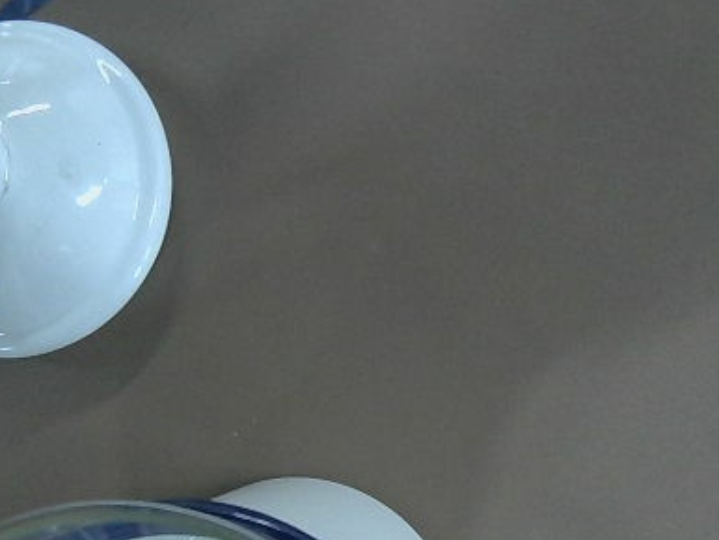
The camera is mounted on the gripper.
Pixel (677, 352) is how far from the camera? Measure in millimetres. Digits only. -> 244
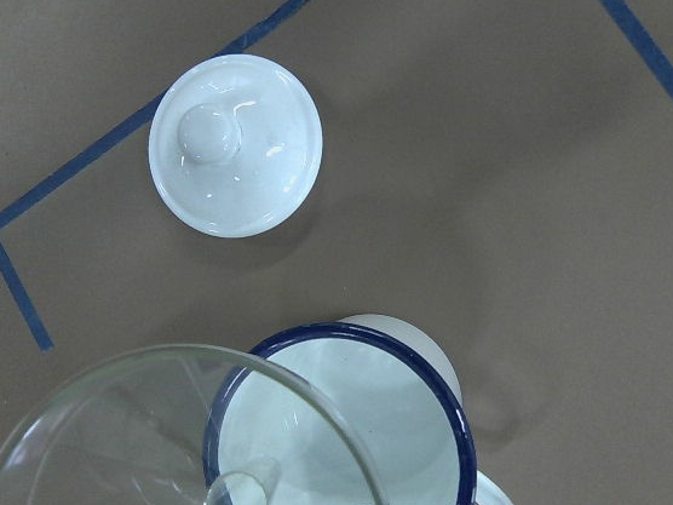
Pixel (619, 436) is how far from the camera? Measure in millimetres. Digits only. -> 287
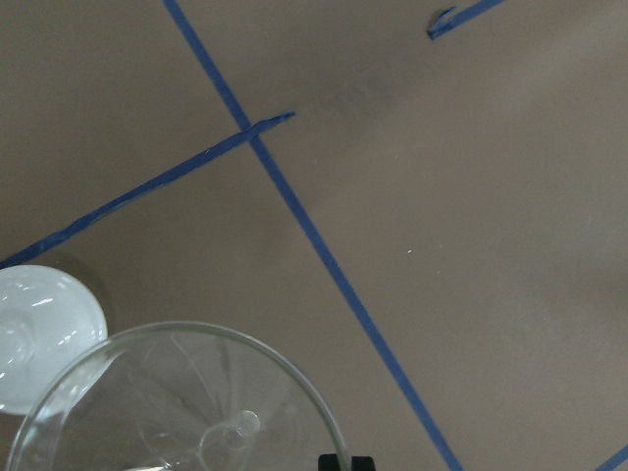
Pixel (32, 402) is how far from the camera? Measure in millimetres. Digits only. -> 334
